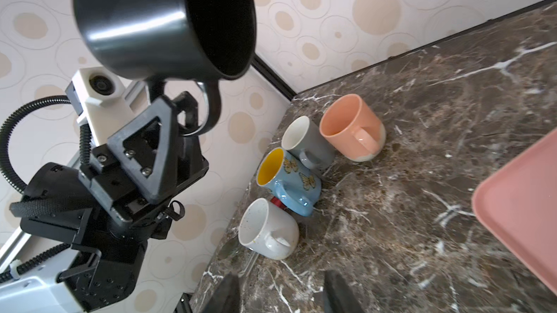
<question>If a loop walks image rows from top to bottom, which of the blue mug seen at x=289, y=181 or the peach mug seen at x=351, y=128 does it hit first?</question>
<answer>the peach mug</answer>
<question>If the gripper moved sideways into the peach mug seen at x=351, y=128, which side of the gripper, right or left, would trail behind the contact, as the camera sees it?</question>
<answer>left</answer>
